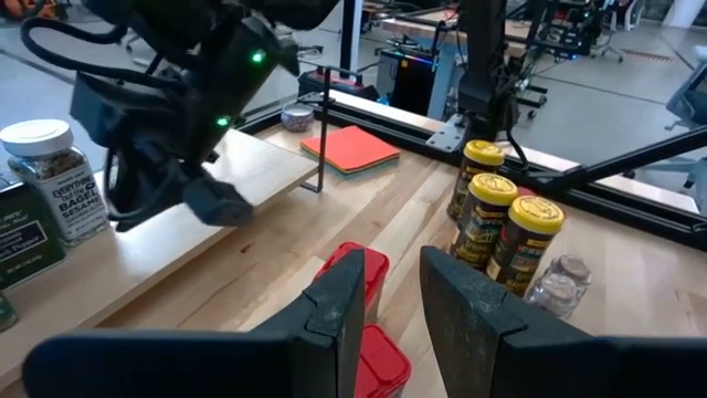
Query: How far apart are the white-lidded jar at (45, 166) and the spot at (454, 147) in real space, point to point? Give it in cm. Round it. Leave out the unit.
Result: 56
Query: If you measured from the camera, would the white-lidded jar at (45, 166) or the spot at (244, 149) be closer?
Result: white-lidded jar at (45, 166)
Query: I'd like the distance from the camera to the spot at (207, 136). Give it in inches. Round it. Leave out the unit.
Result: 11
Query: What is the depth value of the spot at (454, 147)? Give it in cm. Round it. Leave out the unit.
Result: 64
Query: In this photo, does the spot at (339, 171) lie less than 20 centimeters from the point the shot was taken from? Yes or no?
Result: No
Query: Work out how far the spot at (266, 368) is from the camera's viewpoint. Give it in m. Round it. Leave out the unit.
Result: 0.03
